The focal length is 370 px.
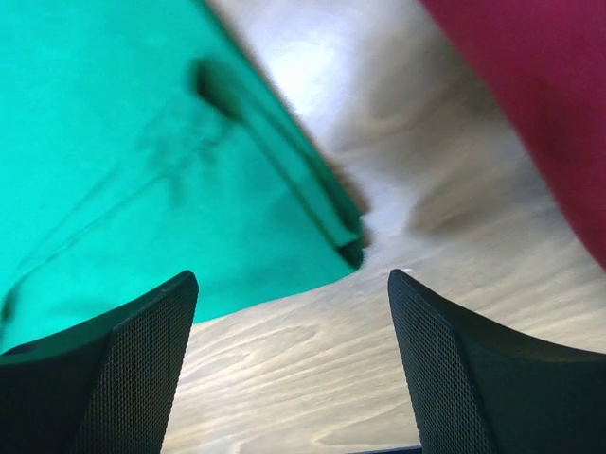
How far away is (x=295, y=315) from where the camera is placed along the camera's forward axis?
21.5 centimetres

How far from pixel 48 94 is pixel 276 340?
187 millimetres

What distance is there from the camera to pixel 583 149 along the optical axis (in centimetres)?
11.5

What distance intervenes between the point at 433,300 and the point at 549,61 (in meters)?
0.078

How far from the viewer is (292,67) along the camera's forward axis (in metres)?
0.142

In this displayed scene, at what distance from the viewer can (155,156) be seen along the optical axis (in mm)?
188

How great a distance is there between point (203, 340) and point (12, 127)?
17.7 cm

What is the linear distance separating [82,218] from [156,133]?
9.7 cm

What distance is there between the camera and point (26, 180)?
236 millimetres

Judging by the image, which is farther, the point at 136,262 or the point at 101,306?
the point at 101,306

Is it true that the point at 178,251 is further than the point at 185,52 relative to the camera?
Yes

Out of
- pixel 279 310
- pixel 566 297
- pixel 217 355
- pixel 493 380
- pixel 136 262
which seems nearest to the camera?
pixel 493 380

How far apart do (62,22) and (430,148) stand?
170 mm

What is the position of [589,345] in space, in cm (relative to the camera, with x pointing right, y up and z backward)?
(12.4, -5.1, -16.0)

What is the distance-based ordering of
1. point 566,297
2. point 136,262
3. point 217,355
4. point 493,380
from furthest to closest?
point 217,355, point 136,262, point 566,297, point 493,380

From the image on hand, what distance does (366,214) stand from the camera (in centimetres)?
16.4

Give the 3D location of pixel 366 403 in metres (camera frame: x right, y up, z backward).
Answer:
(0.039, -0.112, -0.236)

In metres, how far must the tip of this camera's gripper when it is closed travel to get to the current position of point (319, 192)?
0.040

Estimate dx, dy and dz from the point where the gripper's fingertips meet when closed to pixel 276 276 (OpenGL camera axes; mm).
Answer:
(-9, -6, -49)

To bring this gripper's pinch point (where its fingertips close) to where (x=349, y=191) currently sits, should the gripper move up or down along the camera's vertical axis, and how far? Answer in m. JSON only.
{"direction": "up", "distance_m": 0.036}

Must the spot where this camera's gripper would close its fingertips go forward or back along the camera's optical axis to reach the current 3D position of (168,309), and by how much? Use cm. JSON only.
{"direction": "back", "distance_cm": 3.3}

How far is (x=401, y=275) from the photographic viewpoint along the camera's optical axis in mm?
135

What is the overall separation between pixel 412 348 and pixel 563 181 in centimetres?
7.6

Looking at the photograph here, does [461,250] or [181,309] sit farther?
[461,250]

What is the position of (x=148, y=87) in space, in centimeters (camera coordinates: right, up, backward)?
(-7.1, 6.4, -16.8)

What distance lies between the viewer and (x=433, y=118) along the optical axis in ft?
0.441

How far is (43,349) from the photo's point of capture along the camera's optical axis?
2.89 inches
